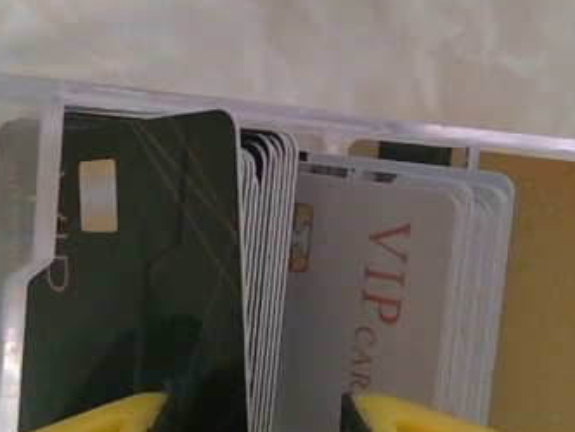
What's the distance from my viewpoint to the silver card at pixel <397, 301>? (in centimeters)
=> 10 cm
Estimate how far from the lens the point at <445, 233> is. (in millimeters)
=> 97 mm
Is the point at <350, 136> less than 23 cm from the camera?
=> yes
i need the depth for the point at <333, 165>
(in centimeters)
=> 11 cm
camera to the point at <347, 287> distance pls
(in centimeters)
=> 11 cm
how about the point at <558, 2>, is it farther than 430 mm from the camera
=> no
